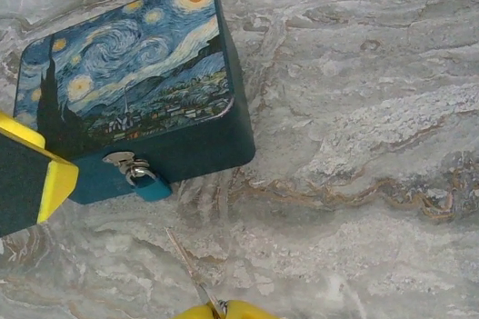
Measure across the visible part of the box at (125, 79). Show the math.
Actual size: about 15.2 cm
Opposite edges: (100, 15), (170, 191)
Size in the image = sqrt((170 - 100)^2 + (191 - 15)^2) = 189 px
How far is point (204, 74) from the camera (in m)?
0.23
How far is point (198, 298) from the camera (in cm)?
25.6
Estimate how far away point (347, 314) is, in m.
0.22
